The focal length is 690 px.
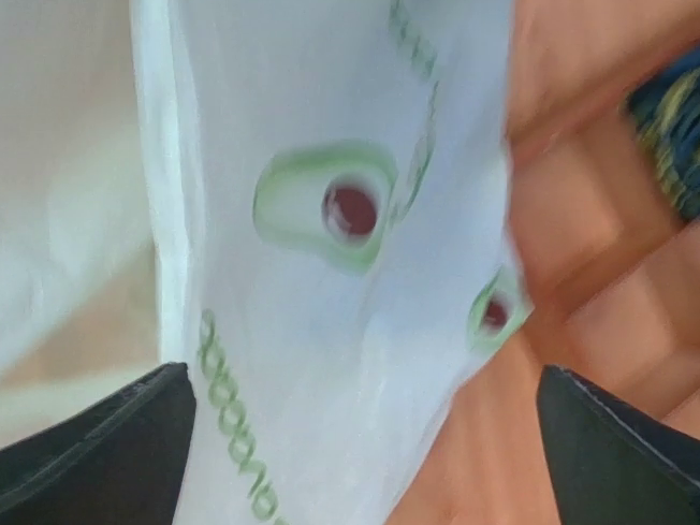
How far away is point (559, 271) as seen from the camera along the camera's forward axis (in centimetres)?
39.9

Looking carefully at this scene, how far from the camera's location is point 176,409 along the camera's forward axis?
0.14m

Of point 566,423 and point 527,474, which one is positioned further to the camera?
point 527,474

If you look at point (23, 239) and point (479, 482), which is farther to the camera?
point (479, 482)

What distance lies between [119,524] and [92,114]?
26.2 centimetres

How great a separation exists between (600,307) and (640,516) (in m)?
0.34

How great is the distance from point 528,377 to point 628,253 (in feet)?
0.29

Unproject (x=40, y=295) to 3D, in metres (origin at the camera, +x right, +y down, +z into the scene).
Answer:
(-0.137, 0.015, 0.311)

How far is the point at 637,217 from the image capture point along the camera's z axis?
0.39 metres

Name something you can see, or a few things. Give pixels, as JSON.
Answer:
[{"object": "plastic bag", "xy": [335, 320]}]

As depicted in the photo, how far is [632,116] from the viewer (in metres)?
0.36

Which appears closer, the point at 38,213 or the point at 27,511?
the point at 27,511

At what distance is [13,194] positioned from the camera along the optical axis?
1.037ft

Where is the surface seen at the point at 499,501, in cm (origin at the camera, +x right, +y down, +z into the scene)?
(8.9, 14.1, 39.8)

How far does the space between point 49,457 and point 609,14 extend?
408 mm

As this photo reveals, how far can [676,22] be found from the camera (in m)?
0.42

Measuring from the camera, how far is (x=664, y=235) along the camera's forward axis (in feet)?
1.23

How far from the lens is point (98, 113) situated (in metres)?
0.33
